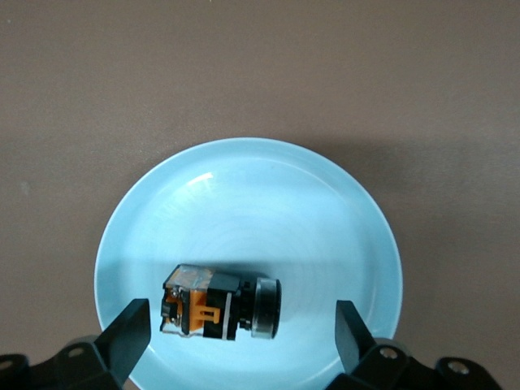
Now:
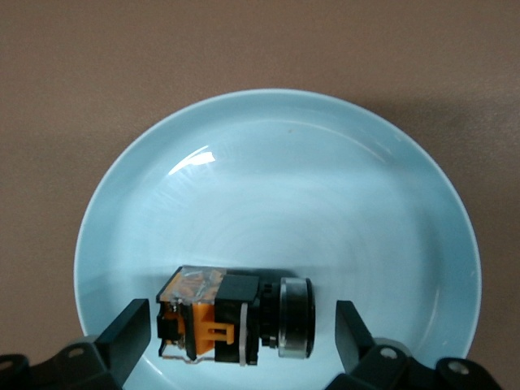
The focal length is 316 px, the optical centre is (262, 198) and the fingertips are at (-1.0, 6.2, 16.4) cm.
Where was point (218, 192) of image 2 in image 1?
[213, 208]
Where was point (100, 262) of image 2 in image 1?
[115, 257]
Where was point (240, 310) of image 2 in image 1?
[226, 298]
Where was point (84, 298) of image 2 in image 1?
[101, 284]
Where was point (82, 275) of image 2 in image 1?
[101, 267]
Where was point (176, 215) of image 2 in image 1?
[179, 224]
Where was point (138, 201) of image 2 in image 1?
[150, 210]
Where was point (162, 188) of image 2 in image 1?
[170, 202]
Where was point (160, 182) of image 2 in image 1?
[169, 197]
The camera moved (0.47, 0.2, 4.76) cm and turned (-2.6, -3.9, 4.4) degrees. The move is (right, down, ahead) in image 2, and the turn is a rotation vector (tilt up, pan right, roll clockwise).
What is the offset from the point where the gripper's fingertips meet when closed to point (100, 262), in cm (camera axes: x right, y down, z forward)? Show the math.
Match in image 1: (115, 257)
Lens distortion: small
With the camera's turn undone = (115, 257) rotated by (2.6, 3.9, -4.4) degrees = (146, 251)
Shift in x = 146 - 100 = 46 px
Pixels from centre = 146 - 262 = -116 px
Depth = (focal length * move right - pixels from centre * move ahead) / shift = (316 * 0.47 - (-116) * 4.76) / 46 = (148.52 - (-552.16)) / 46 = 700.68 / 46 = 15.2 cm
Right of the camera = (x - centre x) * depth / focal length = (100 - 262) * 15.2 / 316 = -7.8 cm
Down from the camera = (y - centre y) * depth / focal length = (262 - 198) * 15.2 / 316 = 3.1 cm
Offset = (right, down, depth) - fingertips = (-7.8, 3.1, 15.2) - (-1.0, 6.2, 16.4) = (-6.8, -3.1, -1.2) cm
Between the fingers? no
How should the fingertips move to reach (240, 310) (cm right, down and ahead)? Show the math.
Match in image 1: (226, 298)
Lens distortion: small
With the camera's turn undone = (226, 298) rotated by (2.6, 3.9, -4.4) degrees = (255, 284)
Shift in y = 284 - 310 = -26 px
Pixels from centre = 284 - 198 = 86 px
Depth = (focal length * move down - pixels from centre * move ahead) / shift = (316 * 0.2 - 86 * 4.76) / (-26) = (63.2 - 409.36) / (-26) = -346.16 / (-26) = 13.3 cm
Right of the camera = (x - centre x) * depth / focal length = (240 - 262) * 13.3 / 316 = -0.9 cm
Down from the camera = (y - centre y) * depth / focal length = (310 - 198) * 13.3 / 316 = 4.7 cm
Offset = (right, down, depth) - fingertips = (-0.9, 4.7, 13.3) - (-1.0, 6.2, 16.4) = (0.1, -1.5, -3.1) cm
Between the fingers? maybe
